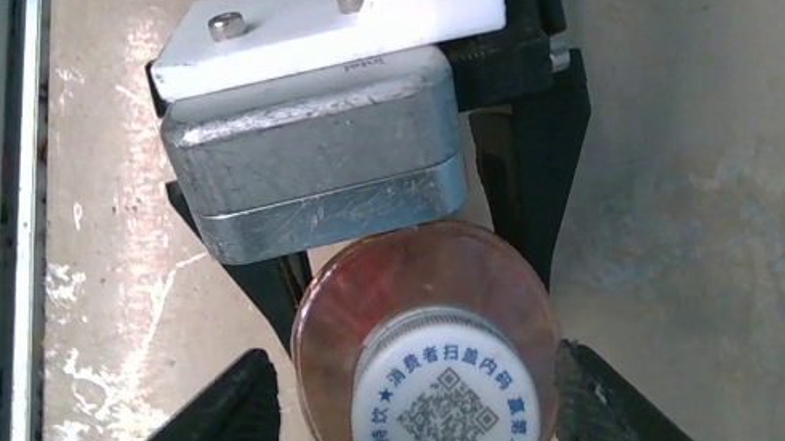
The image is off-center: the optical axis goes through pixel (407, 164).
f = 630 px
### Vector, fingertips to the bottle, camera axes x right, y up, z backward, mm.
(2, 6, -2)

